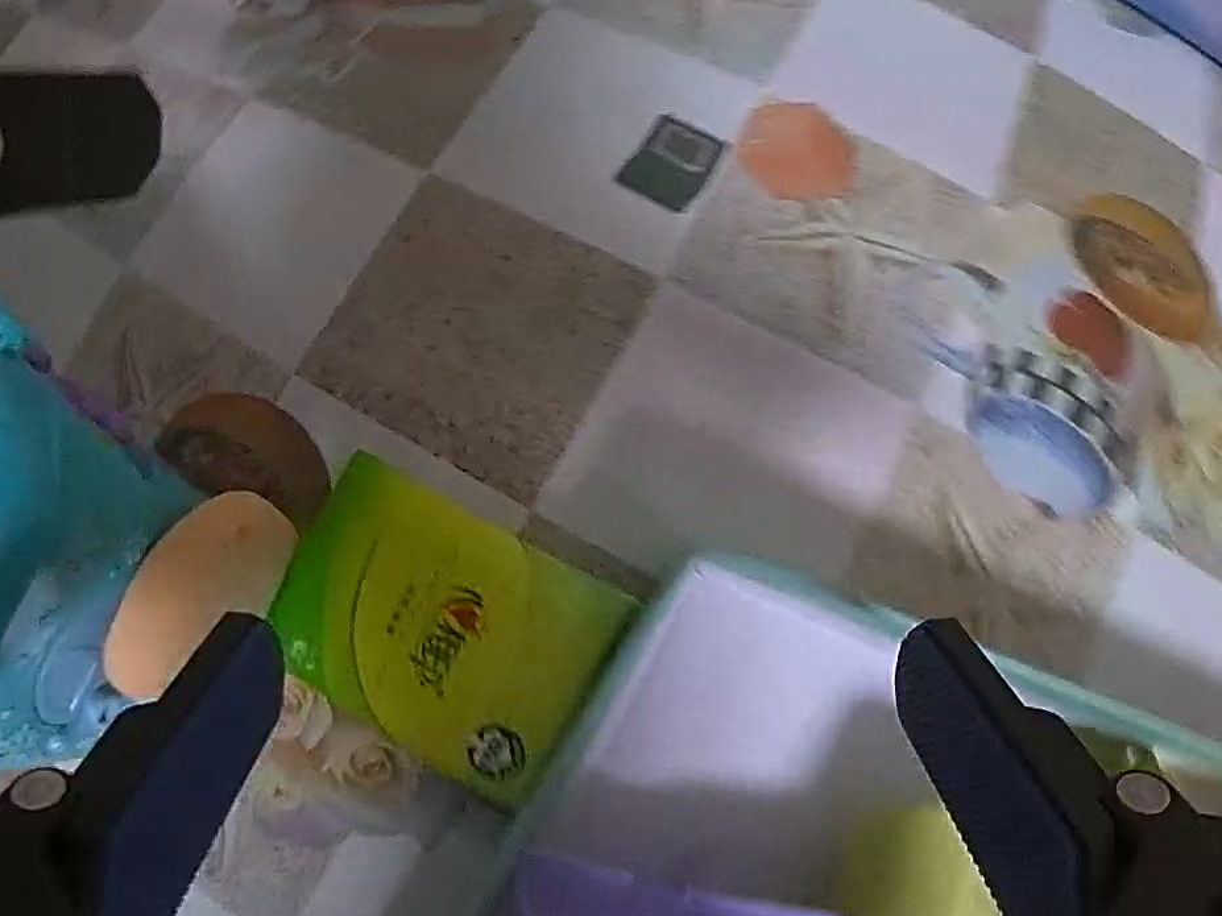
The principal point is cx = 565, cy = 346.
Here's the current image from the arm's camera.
xyz of the green tissue pack relative to the camera, in cm, axes x right, y up, z backward.
(-2.7, -4.6, -14.5)
What is the position of the small dark square in cm, measured from the camera along the axes x right, y up, z backward?
(2.2, 6.0, -19.8)
